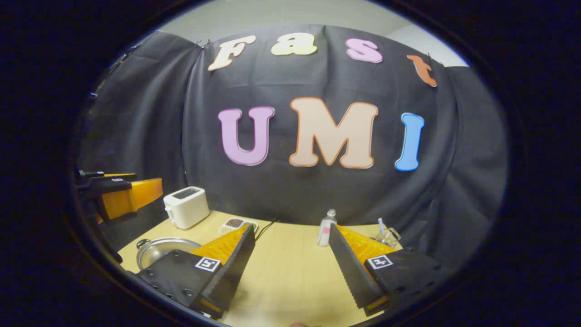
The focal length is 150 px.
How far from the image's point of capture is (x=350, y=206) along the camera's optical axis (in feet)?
2.145

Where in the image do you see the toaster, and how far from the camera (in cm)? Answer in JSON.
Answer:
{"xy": [186, 206], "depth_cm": 49.5}

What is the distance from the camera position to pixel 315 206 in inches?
26.84

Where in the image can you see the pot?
(159, 250)

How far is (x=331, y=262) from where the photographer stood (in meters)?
0.411

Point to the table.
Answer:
(290,282)

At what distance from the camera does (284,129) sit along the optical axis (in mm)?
614

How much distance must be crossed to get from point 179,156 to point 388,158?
1.174 meters

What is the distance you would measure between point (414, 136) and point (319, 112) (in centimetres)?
48.8

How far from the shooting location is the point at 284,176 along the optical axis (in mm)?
666

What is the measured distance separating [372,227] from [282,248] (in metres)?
0.470

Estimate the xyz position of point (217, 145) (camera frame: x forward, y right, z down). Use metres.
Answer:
(0.685, -0.381, -0.130)

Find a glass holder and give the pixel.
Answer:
[388,236]

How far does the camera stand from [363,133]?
0.555 metres

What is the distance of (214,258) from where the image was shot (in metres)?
0.072

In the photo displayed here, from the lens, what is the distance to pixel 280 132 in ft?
2.039

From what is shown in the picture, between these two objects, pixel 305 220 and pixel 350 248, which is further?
pixel 305 220

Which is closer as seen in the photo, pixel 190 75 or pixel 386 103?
pixel 386 103

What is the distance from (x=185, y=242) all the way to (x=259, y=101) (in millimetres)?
695

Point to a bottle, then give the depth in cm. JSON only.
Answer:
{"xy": [326, 227], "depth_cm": 50.3}

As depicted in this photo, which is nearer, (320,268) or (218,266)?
(218,266)

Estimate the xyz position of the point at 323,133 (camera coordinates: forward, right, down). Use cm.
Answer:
(58.6, 13.6, -16.0)
